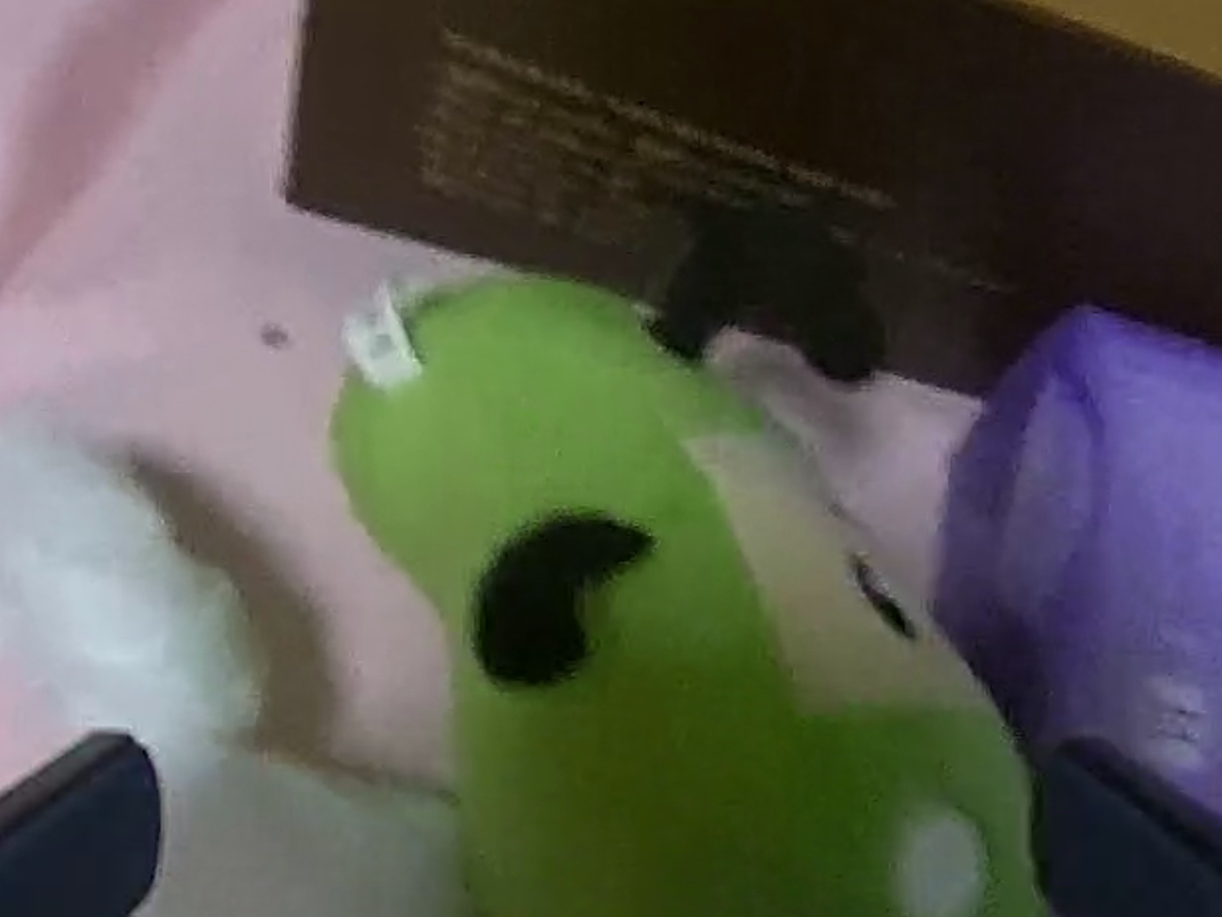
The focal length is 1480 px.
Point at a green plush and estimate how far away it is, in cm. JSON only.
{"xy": [742, 798], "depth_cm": 15.6}
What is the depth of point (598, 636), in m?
0.171
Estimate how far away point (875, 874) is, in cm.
15.4
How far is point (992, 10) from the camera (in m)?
0.184
